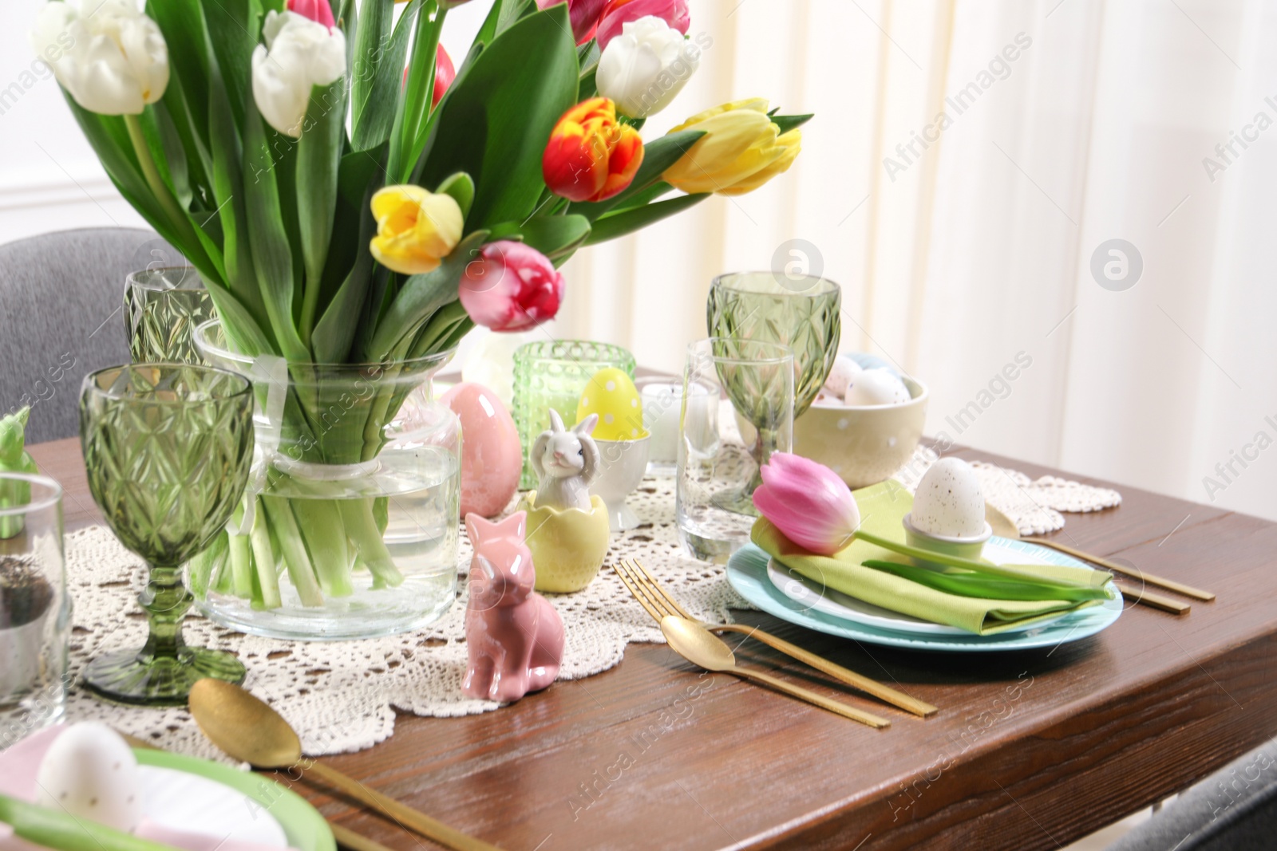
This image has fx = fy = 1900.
1. Would the green glass goblet located at (x=164, y=504) be farther from the viewpoint than the gold fork located at (x=670, y=605)? Answer yes or no.
no
2. Relative to the camera, is the point at (x=476, y=460) nearer than the blue ceramic plate located at (x=1033, y=637)? Answer yes or no.
no
3. Based on this photo, what's the distance between the blue ceramic plate located at (x=1033, y=637) and the gold fork located at (x=670, y=605)?
I'd say 8.6 in.
4. What's the front-to-back distance from the point at (x=38, y=538) to the point at (x=360, y=82), relative to the camera?
Just about 6.5 in.
5. What distance is there between the green napkin located at (x=903, y=589) and the green glass goblet located at (x=164, y=504)?
17.2 in or so.
